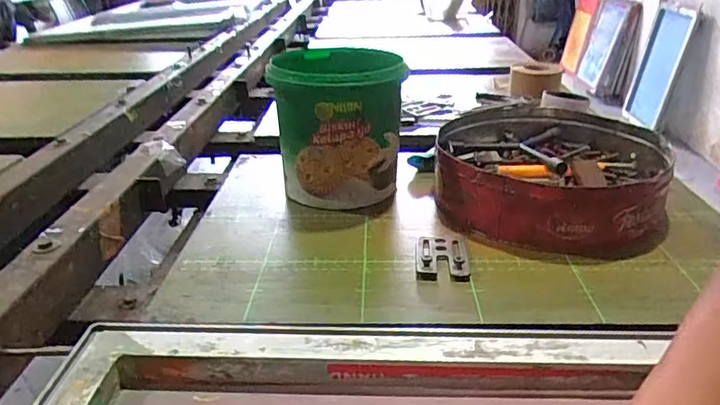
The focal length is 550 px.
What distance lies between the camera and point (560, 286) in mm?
512

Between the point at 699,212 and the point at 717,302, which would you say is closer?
the point at 717,302

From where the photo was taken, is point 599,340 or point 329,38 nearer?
point 599,340

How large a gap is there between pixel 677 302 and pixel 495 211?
0.185 m

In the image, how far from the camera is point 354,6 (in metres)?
2.418

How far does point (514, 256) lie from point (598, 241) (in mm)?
86

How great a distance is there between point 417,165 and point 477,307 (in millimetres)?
305

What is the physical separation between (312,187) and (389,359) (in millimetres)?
307

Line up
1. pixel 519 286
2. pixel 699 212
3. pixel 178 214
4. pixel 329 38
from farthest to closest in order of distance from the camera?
1. pixel 329 38
2. pixel 178 214
3. pixel 699 212
4. pixel 519 286

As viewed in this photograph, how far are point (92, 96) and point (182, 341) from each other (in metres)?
0.958

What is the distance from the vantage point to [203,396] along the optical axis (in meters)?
0.388

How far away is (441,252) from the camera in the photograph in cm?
56.0

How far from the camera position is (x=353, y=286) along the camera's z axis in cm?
51.2

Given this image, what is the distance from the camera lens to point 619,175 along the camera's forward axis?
65.1cm

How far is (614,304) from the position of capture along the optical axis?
1.589 ft

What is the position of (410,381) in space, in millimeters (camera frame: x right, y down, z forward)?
(36, 127, 389)

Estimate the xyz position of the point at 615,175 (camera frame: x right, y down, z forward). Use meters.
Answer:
(0.301, -0.032, 0.648)

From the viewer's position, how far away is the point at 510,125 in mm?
754

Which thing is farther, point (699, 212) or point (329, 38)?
point (329, 38)

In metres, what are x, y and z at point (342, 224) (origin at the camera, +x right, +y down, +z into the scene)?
(-0.020, 0.025, 0.631)

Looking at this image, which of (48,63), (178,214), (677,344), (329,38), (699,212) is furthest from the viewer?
(329,38)

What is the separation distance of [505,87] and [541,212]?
0.668m

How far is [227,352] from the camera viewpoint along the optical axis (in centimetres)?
39.3
